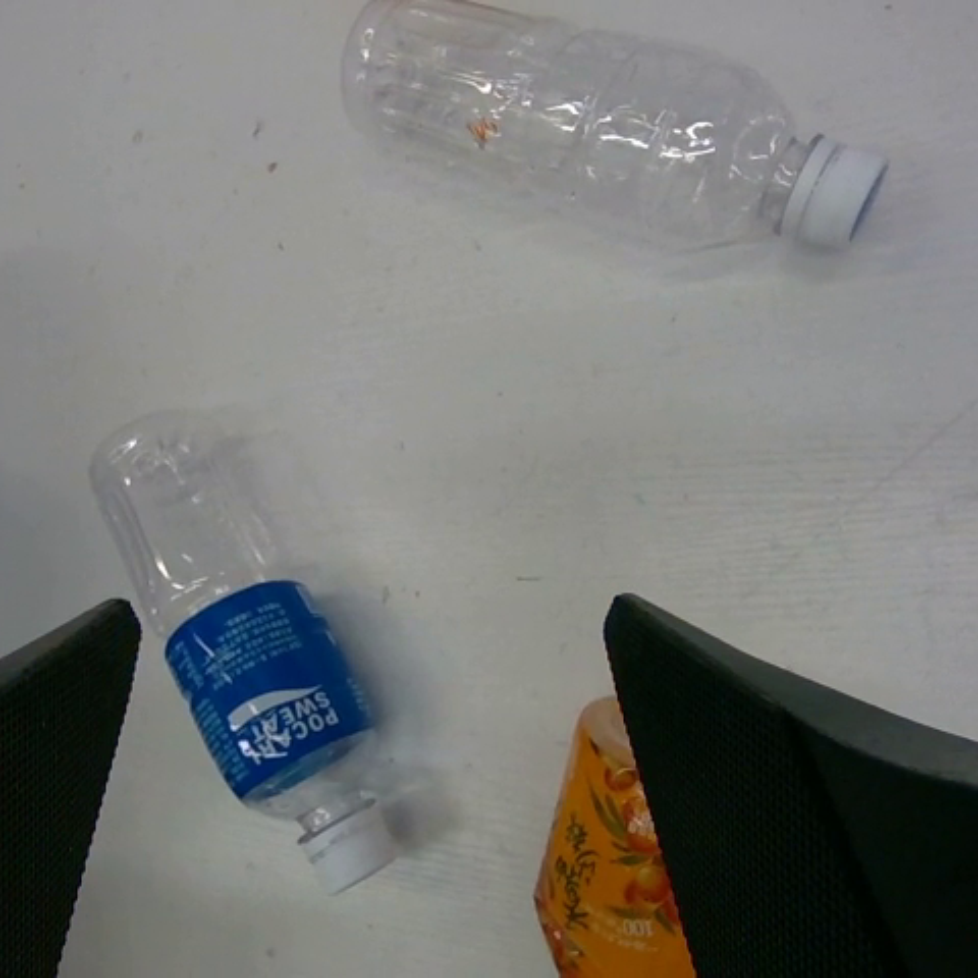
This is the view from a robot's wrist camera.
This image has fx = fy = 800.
If x-coordinates increased from the right edge toward the left edge, would the blue-labelled bottle seen at (251,683) have a lower x-coordinate than the orange bottle seen at (608,866)? no
If you walked around to the far side and faced the camera, would the blue-labelled bottle seen at (251,683) be on your right or left relative to the orange bottle seen at (608,866)? right
